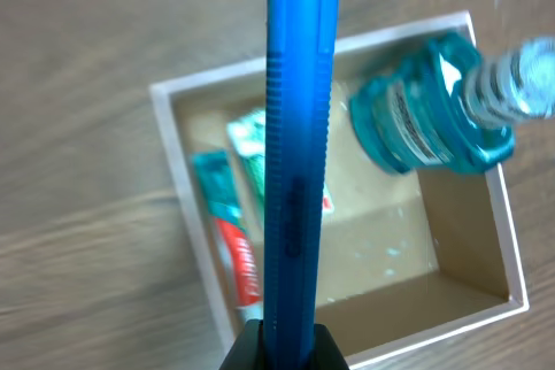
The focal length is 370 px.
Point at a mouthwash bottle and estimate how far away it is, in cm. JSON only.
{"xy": [436, 114], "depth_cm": 20.3}
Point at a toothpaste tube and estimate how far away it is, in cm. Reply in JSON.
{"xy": [210, 161], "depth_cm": 29.1}
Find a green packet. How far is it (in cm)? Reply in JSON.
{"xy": [247, 128], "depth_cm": 30.0}
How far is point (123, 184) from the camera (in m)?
0.300
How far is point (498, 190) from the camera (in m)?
0.235
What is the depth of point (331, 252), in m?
0.325
